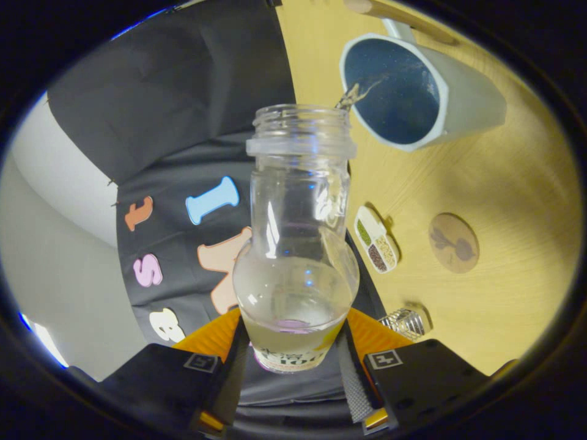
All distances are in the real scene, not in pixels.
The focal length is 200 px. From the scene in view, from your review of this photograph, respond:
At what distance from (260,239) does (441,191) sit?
21.8cm

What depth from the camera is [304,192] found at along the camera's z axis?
0.07m

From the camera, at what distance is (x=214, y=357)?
0.215ft

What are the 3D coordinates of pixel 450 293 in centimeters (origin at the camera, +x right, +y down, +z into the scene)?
(21.9, 11.3, 19.5)

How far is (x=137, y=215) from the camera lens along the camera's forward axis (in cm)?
101.5

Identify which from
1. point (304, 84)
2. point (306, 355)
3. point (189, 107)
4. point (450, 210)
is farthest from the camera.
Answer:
point (189, 107)

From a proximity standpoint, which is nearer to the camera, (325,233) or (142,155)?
(325,233)

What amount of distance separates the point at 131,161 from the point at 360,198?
1272 millimetres

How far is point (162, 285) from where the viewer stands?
33.39 inches

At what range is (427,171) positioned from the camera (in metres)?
0.20

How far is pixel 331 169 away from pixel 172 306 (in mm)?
1105

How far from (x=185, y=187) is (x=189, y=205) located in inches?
5.18

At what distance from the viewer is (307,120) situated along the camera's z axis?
65 mm

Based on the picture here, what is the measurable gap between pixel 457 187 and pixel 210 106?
3.378 feet

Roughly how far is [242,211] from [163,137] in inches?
26.87

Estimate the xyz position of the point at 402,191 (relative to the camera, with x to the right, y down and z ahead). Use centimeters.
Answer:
(16.6, -5.1, 27.1)

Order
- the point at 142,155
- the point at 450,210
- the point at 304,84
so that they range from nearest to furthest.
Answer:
the point at 450,210, the point at 304,84, the point at 142,155

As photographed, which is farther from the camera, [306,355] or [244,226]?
[244,226]

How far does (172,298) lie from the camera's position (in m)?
0.82

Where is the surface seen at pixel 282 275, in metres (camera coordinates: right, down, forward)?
(-0.005, 0.026, 0.081)

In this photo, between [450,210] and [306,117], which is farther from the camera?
[450,210]

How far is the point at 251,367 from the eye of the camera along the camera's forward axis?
2.166 ft

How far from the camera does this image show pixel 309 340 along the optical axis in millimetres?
86
